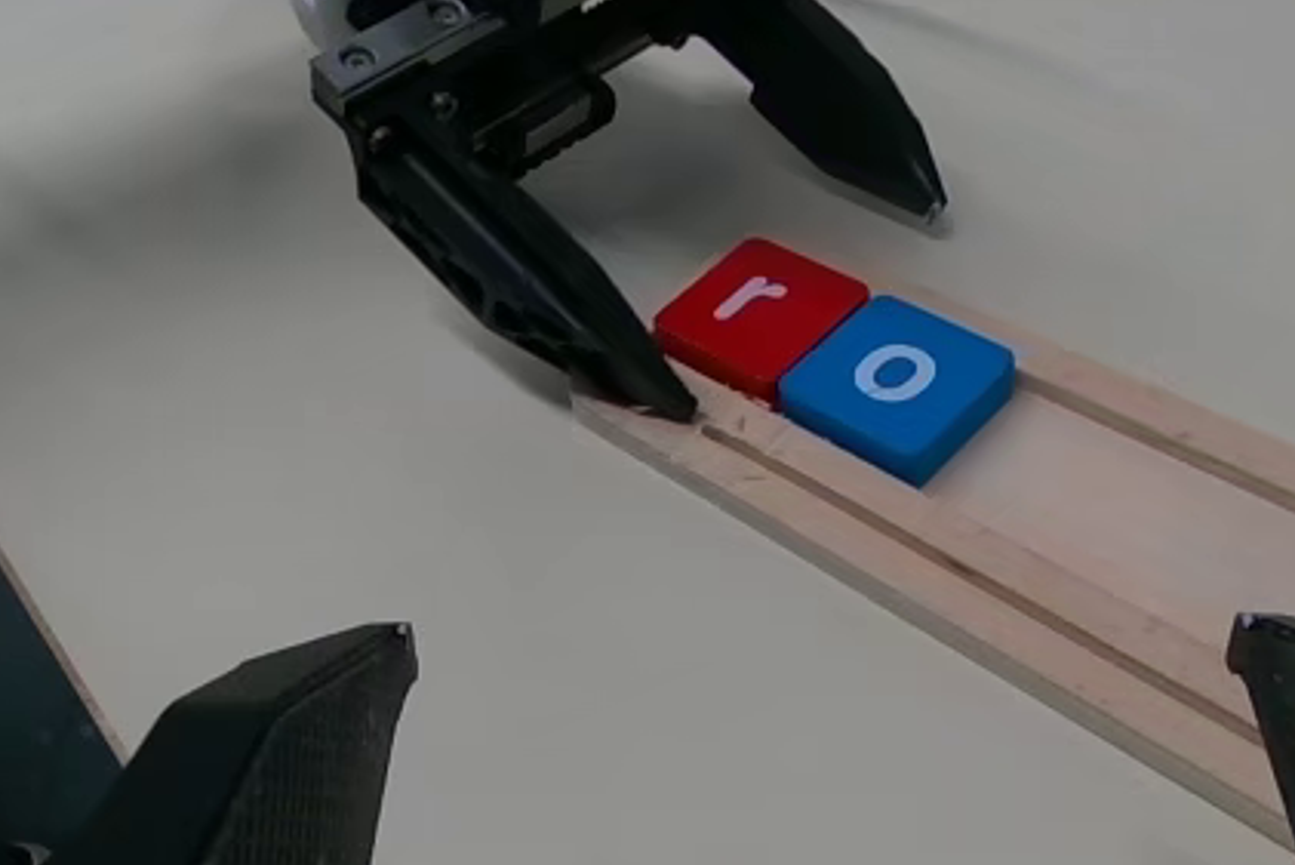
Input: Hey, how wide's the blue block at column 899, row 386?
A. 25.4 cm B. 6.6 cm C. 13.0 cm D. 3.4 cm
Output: D.
